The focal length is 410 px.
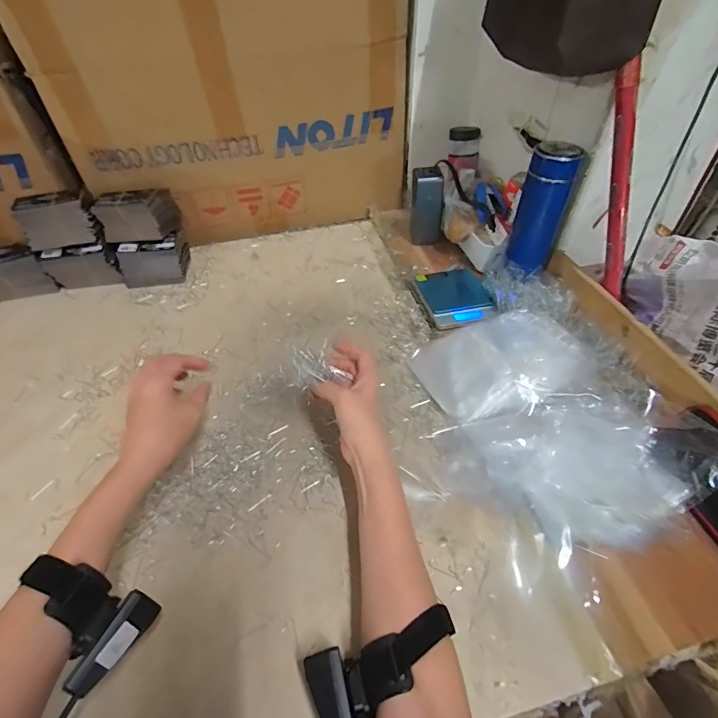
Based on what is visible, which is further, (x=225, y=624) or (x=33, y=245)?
(x=33, y=245)

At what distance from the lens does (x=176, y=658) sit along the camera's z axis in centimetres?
35.4

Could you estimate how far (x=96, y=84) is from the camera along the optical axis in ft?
1.99

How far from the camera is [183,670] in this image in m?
0.35

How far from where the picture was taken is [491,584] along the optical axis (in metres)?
0.39

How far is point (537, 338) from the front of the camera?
0.54 m

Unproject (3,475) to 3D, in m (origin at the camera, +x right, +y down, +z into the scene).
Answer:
(-0.410, 0.134, 0.477)

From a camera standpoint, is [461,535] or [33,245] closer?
[461,535]

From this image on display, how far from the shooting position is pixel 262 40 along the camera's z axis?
595mm

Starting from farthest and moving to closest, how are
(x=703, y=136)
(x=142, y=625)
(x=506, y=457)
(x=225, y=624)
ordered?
(x=703, y=136) → (x=506, y=457) → (x=225, y=624) → (x=142, y=625)

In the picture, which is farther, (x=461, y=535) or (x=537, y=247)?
(x=537, y=247)

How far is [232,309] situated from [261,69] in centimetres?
36.4

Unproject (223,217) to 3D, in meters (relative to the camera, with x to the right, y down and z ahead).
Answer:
(-0.259, -0.271, 0.789)

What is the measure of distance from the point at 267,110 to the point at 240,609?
0.69 metres

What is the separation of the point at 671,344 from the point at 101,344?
77.8 cm

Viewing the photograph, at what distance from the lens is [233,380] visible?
56.3cm

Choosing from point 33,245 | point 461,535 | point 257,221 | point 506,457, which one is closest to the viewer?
point 461,535

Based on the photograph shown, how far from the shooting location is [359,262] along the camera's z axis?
2.480 feet

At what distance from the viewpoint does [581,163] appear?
529mm

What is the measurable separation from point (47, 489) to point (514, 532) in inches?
20.10

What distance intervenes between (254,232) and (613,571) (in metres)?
0.77

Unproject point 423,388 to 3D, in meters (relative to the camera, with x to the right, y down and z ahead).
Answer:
(0.086, 0.040, 0.551)

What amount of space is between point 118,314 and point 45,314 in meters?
0.13
